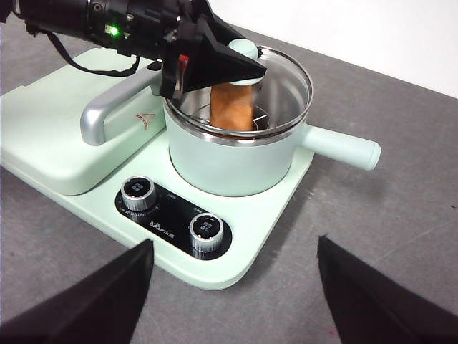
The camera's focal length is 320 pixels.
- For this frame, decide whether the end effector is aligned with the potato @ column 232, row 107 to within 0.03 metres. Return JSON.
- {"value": true}
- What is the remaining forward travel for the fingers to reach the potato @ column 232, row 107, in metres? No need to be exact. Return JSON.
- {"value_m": 0.23}
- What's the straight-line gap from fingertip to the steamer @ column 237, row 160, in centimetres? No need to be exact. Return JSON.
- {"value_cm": 19}
